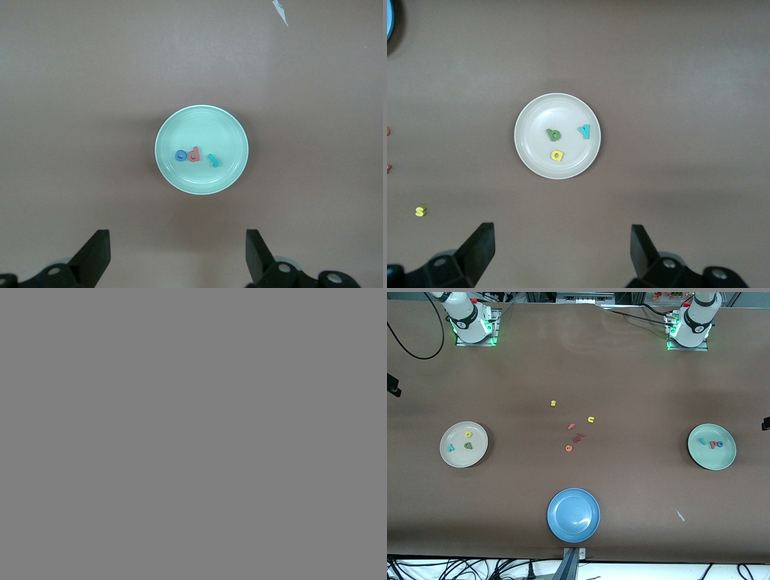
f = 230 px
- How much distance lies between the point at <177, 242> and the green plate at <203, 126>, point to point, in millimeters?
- 301 mm.
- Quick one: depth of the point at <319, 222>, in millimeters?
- 559 mm.
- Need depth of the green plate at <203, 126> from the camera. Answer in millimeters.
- 500 mm.
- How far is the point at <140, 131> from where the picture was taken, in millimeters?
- 510 mm.
